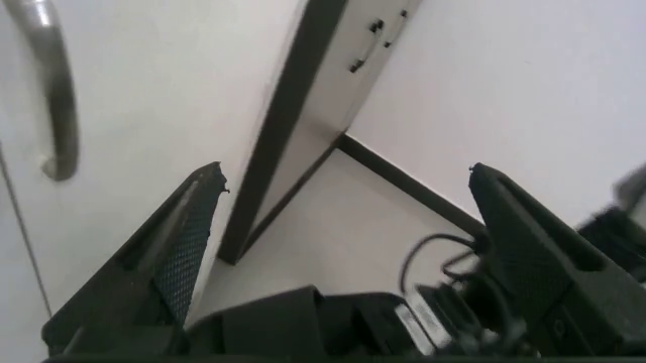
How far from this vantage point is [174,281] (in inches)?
4.13

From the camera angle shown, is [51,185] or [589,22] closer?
[51,185]

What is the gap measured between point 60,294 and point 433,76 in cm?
108.4

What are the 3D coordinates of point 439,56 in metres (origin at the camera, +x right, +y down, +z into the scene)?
(0.374, -0.410, 1.030)

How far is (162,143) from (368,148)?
1.011 metres

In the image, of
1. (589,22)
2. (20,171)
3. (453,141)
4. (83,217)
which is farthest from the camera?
(453,141)

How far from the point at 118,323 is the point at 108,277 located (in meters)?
0.018

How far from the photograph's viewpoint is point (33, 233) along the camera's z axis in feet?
0.684

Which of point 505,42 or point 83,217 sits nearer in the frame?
point 83,217

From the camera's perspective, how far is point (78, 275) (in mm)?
262

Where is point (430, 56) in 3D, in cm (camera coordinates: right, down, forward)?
(34.6, -41.1, 103.5)

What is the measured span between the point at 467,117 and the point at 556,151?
0.926 ft

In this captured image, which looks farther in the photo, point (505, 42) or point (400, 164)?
point (400, 164)

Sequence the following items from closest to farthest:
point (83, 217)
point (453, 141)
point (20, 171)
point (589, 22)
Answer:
point (20, 171)
point (83, 217)
point (589, 22)
point (453, 141)

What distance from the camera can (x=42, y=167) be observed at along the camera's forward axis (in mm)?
196

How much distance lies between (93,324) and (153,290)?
0.057 ft

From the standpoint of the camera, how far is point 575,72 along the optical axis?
0.893 metres

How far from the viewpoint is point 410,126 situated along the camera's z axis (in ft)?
3.755

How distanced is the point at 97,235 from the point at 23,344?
0.087 m

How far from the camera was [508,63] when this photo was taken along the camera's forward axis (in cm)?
97.5

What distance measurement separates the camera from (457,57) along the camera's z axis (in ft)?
3.353

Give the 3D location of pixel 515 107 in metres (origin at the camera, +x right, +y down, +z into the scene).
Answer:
(0.599, -0.245, 1.004)

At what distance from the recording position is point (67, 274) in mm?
250
